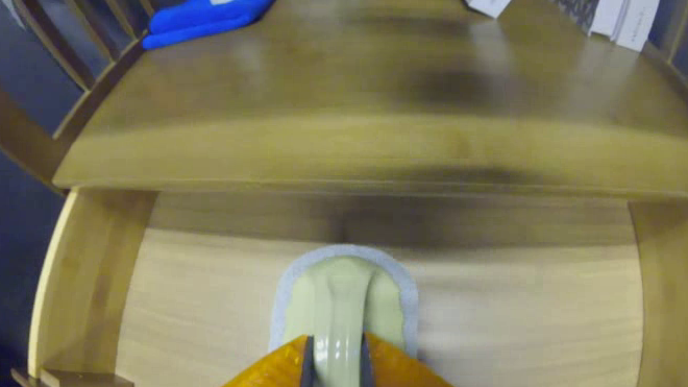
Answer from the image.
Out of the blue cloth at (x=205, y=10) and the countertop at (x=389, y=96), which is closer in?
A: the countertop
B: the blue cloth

A

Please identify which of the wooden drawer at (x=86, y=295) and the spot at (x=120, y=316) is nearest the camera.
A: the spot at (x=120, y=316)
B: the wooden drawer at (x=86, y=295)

B

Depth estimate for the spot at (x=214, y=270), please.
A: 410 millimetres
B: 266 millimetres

B

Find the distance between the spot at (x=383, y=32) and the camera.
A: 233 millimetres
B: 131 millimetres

A

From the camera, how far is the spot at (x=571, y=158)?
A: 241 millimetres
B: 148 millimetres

B

